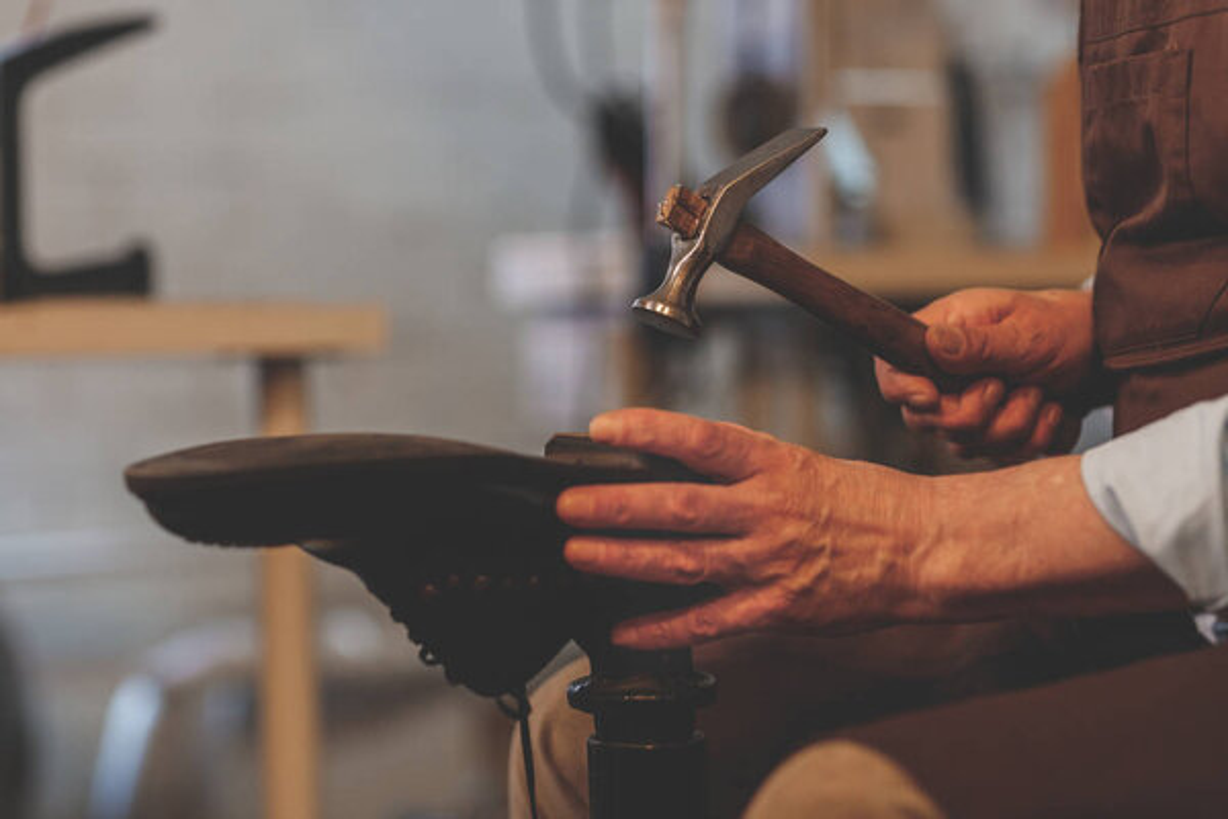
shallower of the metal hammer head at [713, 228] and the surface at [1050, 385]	The metal hammer head at [713, 228].
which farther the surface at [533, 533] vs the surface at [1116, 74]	The surface at [1116, 74].
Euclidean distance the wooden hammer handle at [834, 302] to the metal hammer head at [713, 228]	0.10 metres.
